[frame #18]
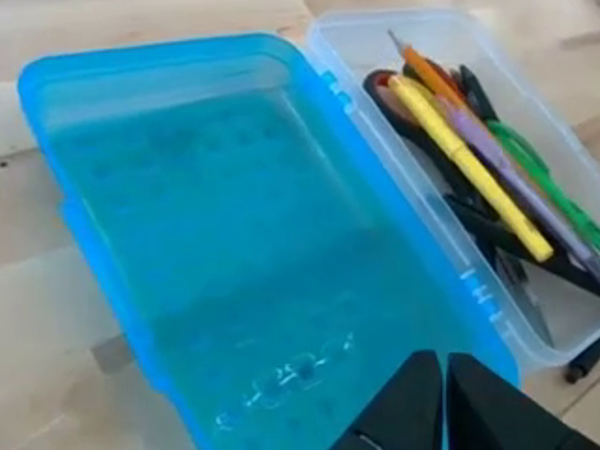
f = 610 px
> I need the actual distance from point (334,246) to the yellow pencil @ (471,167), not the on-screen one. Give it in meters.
0.090 m
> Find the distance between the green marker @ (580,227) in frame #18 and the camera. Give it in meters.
0.320 m
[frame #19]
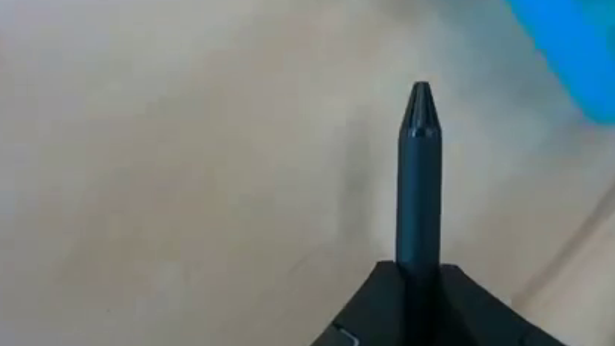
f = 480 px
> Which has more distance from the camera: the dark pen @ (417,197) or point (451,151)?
point (451,151)
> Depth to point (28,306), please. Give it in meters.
0.122 m
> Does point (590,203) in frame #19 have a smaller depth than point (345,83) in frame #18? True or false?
true
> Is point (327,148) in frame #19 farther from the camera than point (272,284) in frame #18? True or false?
false
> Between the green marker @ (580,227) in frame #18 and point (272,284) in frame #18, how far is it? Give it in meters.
0.173 m
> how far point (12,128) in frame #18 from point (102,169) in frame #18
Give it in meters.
0.042 m
